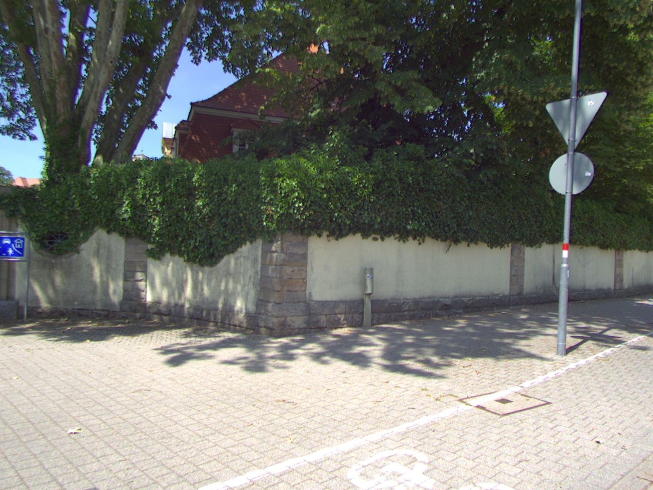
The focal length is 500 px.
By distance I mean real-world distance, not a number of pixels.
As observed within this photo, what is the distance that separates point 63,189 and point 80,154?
103 inches

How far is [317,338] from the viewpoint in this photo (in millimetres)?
8158

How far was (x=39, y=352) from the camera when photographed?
7.03 metres

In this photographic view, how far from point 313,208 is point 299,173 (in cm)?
63

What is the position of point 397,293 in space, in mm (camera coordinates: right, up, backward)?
(1430, -947, -10047)

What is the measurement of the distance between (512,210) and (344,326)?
5.11 metres

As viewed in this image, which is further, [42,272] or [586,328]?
[42,272]

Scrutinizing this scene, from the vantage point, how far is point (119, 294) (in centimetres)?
1097

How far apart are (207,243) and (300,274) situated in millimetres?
2288

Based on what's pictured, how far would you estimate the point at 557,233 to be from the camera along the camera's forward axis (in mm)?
13089

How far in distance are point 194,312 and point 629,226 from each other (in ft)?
43.6

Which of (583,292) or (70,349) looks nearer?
(70,349)

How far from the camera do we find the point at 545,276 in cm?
1304

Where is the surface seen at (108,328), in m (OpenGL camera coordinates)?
(-4.14, -1.53, -9.33)

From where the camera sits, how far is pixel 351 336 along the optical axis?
8398 millimetres

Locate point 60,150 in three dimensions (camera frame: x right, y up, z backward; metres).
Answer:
(-7.23, 2.47, -13.41)

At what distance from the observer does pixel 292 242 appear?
8634mm

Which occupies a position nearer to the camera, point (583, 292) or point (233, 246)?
point (233, 246)

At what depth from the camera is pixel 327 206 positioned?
882 centimetres

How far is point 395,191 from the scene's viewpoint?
9.52 meters

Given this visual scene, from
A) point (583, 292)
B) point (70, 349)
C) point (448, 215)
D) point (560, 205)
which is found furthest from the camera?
point (583, 292)

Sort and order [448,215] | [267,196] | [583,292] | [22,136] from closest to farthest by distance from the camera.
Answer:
[267,196] < [448,215] < [583,292] < [22,136]

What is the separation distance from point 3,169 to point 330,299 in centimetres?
5562
